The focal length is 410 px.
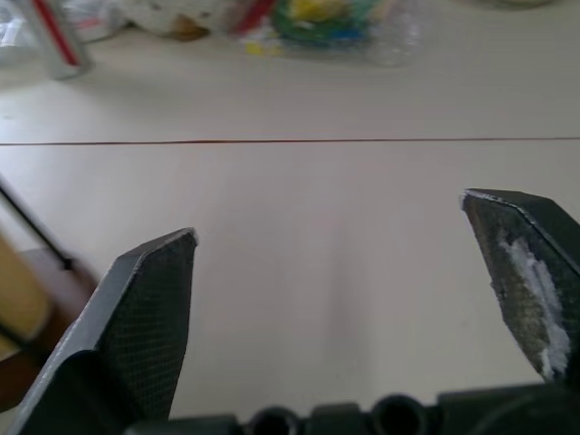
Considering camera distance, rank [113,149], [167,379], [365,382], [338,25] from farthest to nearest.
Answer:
[338,25]
[113,149]
[365,382]
[167,379]

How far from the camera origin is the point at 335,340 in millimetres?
201

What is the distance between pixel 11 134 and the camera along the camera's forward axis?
34.0cm

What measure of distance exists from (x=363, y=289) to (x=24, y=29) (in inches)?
18.23

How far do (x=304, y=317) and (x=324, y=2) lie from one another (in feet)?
1.024

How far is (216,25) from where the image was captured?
0.433 m

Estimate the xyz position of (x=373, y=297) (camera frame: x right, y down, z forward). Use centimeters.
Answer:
(4.5, 4.3, 21.8)

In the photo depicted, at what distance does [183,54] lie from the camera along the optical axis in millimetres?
428

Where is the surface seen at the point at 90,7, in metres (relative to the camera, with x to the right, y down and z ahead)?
(-0.228, -0.240, 0.451)

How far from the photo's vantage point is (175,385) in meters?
0.080

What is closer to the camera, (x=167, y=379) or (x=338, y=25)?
(x=167, y=379)

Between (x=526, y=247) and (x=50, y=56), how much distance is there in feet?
1.567

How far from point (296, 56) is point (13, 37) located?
1.035ft

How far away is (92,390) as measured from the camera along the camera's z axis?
6.1 cm

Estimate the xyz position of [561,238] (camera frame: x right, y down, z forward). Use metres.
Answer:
(0.045, 0.004, 0.066)

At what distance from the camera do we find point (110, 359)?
6.1 centimetres

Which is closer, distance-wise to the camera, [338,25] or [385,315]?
[385,315]

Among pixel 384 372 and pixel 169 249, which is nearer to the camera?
pixel 169 249

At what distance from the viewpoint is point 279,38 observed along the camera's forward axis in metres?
0.410

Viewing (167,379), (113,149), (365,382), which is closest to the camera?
(167,379)

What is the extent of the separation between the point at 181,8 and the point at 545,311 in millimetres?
449

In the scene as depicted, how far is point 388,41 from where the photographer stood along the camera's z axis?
41.5cm

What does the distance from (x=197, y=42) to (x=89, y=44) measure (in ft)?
0.414
